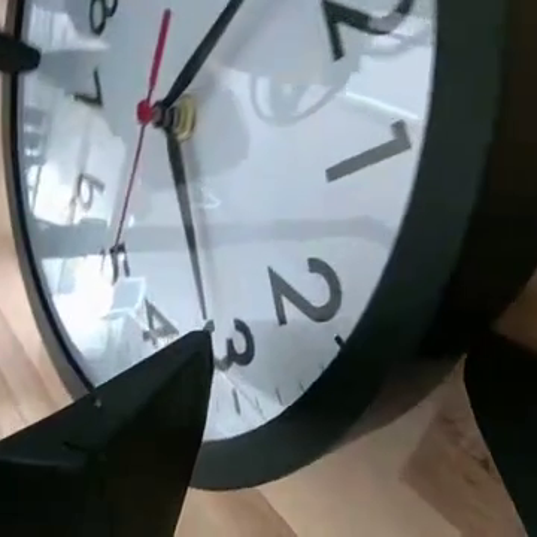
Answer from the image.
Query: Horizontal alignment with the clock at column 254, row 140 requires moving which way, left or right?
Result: left
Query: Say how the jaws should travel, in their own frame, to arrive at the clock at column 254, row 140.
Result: 0.9 in left, then 1.7 in up, then 1.5 in forward.
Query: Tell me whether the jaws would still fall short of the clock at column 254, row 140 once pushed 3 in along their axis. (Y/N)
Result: N.
